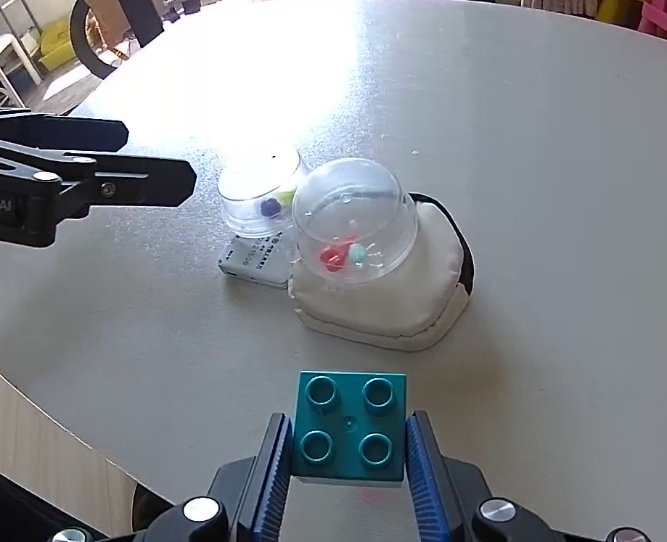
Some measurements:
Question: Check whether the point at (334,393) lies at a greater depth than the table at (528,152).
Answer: No

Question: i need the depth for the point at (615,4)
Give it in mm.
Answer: Around 957 mm

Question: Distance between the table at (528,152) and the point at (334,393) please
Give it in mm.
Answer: Around 216 mm

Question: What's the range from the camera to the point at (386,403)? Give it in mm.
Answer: Around 116 mm

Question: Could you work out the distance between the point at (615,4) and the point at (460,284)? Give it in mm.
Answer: Around 1366 mm

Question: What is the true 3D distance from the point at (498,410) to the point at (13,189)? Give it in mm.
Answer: Around 197 mm

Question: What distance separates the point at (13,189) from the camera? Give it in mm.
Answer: Around 110 mm

